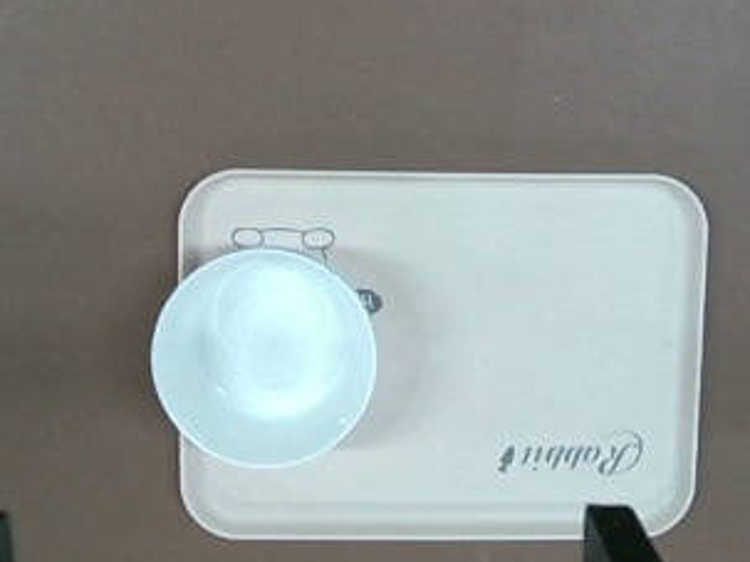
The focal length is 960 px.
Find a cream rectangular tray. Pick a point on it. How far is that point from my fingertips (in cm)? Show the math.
Where the fingertips would meet: at (304, 527), depth ≈ 16.4 cm
Cream rectangular tray: at (535, 295), depth ≈ 56.5 cm
Forward = object depth - fingertip depth = 56.5 - 16.4 = 40.1 cm
Right of the fingertips ≈ 11.1 cm
Down from the fingertips ≈ 1.5 cm
Total distance = √(forward² + right² + down²) = √(40.1² + 11.1² + 1.5²) = 41.6 cm
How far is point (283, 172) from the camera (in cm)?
55.5
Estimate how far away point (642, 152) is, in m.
0.560
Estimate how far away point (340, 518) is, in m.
0.574
